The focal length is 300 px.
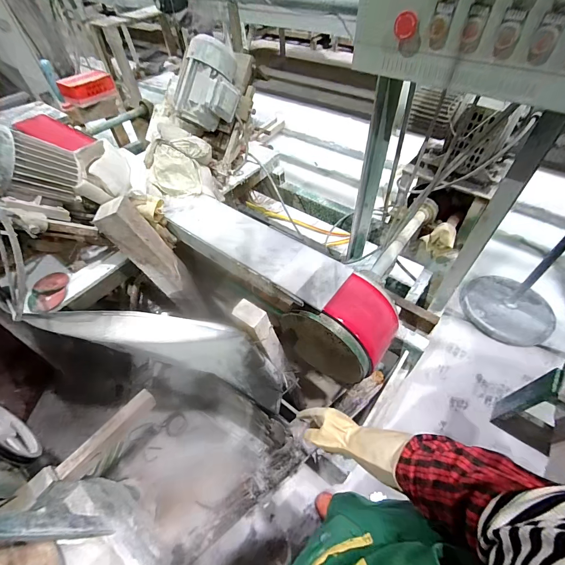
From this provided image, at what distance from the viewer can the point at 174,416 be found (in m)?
1.250

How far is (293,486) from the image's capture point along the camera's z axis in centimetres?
110.9

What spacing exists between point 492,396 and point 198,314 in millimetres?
1249

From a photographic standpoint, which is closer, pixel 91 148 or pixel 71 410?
pixel 91 148

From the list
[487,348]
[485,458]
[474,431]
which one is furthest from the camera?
[487,348]

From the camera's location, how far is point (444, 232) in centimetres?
100.6

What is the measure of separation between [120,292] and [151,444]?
70.6cm

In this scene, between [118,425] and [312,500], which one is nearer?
[118,425]

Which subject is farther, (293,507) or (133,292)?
(133,292)

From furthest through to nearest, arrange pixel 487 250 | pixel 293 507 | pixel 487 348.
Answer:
pixel 487 250
pixel 487 348
pixel 293 507

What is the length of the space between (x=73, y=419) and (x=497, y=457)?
5.309 ft

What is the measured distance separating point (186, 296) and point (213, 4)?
202.1 cm

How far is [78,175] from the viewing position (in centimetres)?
78.2

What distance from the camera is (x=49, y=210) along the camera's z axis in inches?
29.25

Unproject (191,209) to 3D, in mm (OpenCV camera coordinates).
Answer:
(-282, -227, 937)

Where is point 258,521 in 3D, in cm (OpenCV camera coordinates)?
(-8.5, 84.0, 106.7)

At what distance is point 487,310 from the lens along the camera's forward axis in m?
1.485

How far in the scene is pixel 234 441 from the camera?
1.225 meters

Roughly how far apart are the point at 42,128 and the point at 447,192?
5.646ft

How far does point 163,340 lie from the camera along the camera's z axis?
804mm

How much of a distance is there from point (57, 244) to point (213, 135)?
2.035 ft

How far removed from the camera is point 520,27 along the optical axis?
17.38 inches

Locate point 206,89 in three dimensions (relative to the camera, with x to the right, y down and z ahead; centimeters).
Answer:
(-23.0, -58.4, 92.1)
